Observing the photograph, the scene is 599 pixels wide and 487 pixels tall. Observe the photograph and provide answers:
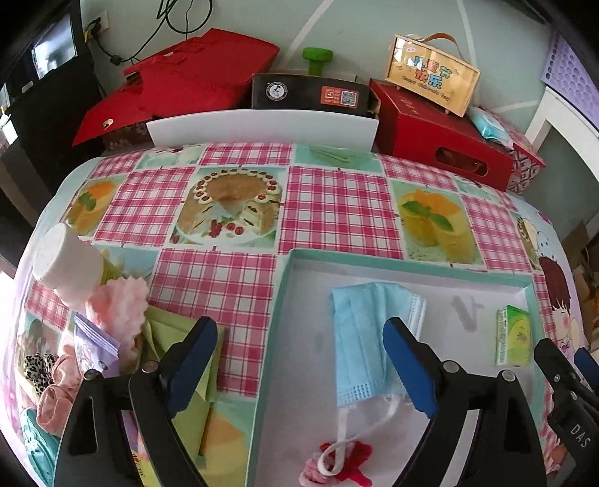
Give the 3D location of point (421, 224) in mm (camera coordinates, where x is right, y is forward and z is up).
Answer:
(139, 231, 38)

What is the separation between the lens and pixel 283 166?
0.861 ft

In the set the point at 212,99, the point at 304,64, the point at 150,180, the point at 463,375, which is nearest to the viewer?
the point at 463,375

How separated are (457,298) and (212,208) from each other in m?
0.269

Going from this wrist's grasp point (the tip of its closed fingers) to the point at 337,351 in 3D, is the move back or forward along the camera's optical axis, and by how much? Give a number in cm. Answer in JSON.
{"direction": "forward", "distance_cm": 1.9}

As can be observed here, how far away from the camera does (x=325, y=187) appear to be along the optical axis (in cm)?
24.8

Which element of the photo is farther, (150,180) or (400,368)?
(150,180)

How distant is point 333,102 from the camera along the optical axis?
0.935ft

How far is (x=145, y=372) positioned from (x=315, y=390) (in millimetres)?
122

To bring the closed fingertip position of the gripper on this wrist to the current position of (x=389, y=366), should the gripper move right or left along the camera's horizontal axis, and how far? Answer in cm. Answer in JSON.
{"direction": "right", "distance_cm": 6.5}

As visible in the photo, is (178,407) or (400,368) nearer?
(178,407)

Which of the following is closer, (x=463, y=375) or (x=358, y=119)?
(x=463, y=375)

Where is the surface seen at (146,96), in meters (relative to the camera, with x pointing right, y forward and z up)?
(-0.267, 0.262, 0.284)

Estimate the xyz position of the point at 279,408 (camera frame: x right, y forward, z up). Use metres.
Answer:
(-0.013, 0.139, -0.108)

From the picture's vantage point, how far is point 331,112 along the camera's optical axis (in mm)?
291

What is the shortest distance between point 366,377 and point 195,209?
22.7 cm

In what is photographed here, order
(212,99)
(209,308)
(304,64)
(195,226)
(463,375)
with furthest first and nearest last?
(304,64) > (212,99) > (195,226) > (209,308) > (463,375)

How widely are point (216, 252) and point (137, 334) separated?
10.7 centimetres

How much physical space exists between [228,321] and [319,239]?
0.111 meters

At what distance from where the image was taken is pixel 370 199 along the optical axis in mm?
245

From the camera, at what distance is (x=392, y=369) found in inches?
5.54

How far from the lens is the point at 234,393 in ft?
0.478

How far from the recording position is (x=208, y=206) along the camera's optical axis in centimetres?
23.3

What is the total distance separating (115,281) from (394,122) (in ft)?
1.458

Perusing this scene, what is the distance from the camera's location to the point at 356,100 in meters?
0.283

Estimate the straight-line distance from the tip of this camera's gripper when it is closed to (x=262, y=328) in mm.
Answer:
54

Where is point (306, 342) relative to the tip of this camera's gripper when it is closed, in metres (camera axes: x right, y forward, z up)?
(0.006, 0.035, -0.029)
